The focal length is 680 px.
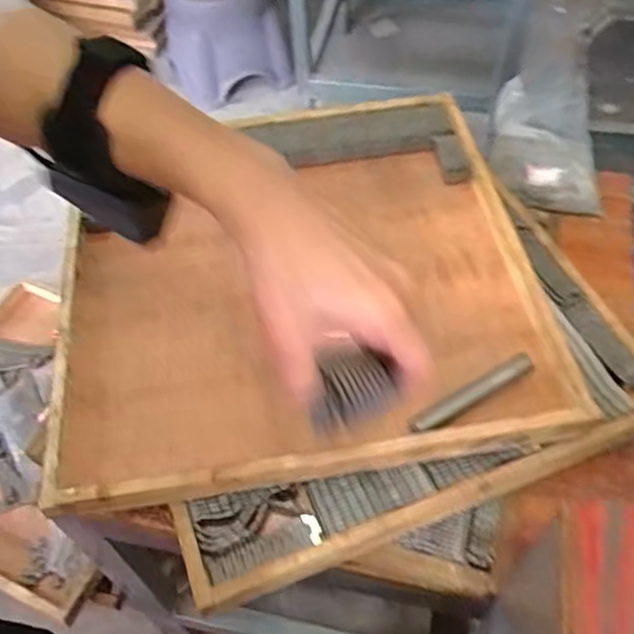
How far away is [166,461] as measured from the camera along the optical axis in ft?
1.666

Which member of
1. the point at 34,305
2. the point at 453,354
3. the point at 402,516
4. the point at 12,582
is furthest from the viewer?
the point at 34,305

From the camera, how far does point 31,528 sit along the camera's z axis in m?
0.849

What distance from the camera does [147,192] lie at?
362 millimetres

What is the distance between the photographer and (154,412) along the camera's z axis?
0.531 metres

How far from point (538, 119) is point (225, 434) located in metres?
0.491

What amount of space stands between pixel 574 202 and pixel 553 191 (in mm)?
27

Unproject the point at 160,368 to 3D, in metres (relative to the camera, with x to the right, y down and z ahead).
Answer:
(-0.126, 0.041, 0.547)

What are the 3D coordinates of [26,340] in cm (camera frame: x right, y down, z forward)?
(-45.2, 3.7, 105.0)

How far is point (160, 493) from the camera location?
47.7 cm

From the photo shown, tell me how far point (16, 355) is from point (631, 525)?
0.939 metres

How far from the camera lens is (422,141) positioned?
695 mm

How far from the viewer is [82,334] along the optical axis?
0.572m

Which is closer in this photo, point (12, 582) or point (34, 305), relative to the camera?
point (12, 582)

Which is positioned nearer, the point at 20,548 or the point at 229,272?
the point at 229,272

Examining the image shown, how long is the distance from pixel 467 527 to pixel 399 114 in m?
0.423

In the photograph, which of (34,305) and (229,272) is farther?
(34,305)

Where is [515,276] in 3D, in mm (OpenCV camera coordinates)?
(171, -35, 583)

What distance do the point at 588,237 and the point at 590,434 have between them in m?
0.287

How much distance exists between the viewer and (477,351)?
54.7cm

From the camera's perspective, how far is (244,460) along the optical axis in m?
0.480

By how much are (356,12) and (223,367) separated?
1547 mm

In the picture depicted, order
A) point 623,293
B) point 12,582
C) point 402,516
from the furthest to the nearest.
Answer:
point 12,582
point 623,293
point 402,516
